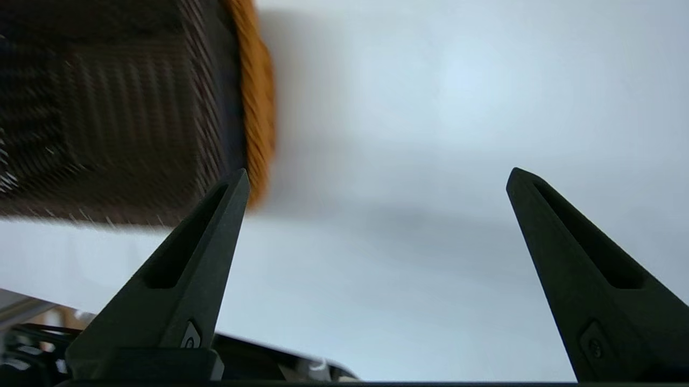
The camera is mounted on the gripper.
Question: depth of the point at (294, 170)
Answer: 0.392 m.

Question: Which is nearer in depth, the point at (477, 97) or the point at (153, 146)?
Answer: The point at (477, 97).

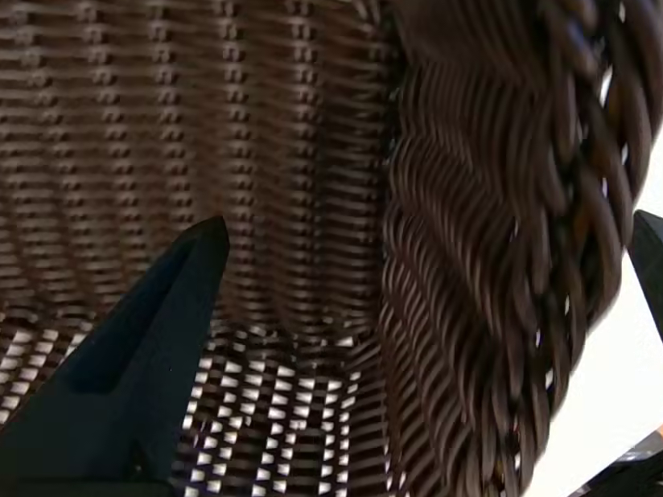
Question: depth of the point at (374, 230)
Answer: 0.174 m.

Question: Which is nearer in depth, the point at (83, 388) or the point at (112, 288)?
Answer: The point at (83, 388).

